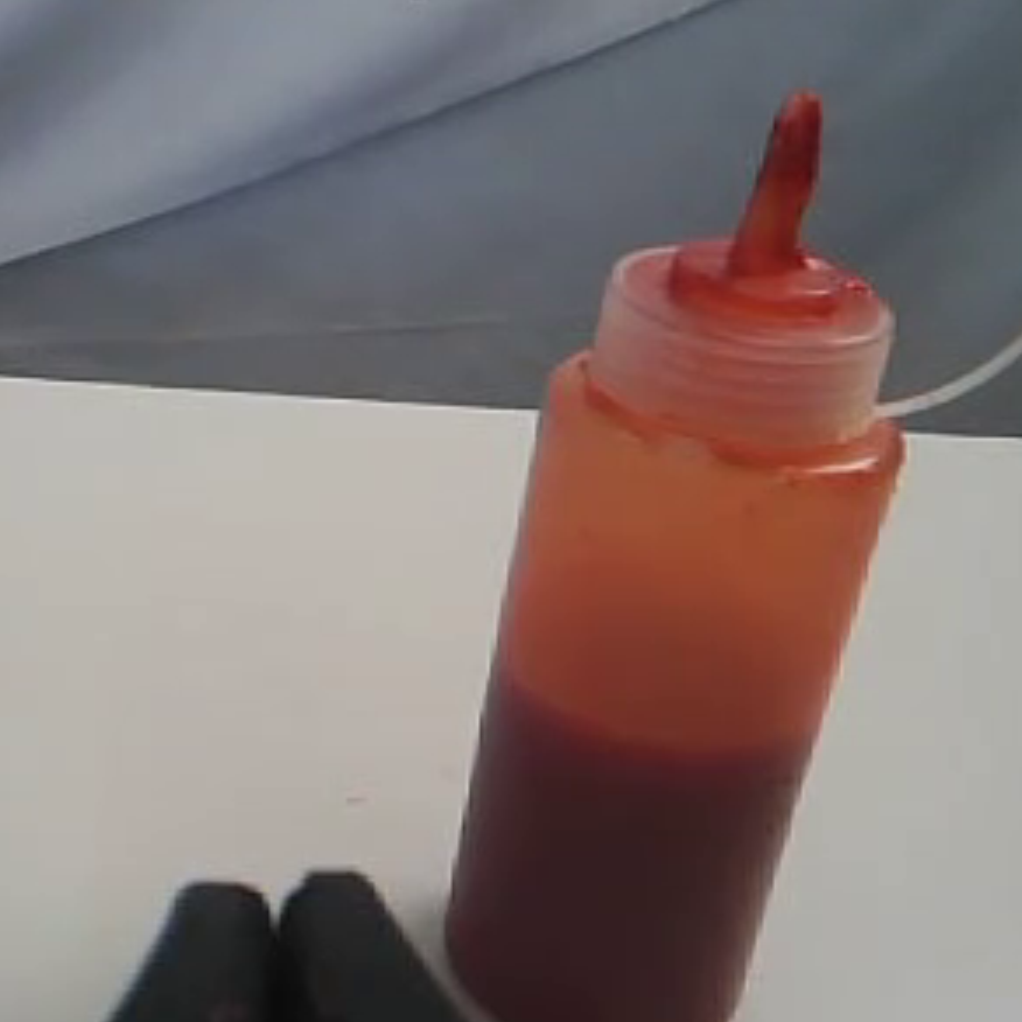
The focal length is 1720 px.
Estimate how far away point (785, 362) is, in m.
0.312
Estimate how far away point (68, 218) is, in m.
1.114
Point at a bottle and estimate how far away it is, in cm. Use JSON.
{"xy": [719, 446], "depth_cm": 31.7}
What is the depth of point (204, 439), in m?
0.659
